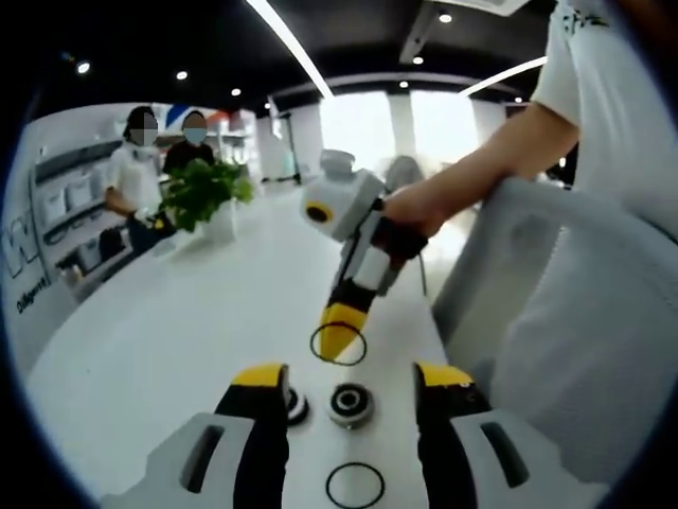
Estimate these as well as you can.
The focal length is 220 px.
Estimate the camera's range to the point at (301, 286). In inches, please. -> About 14.9 inches from the camera.
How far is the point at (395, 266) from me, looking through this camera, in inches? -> It's about 9.5 inches away.
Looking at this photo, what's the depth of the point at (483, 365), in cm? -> Roughly 18.5 centimeters.
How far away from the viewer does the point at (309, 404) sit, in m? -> Around 0.179 meters.
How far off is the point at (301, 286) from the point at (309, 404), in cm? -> It's about 22.2 centimeters.
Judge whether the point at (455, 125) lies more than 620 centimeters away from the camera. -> No
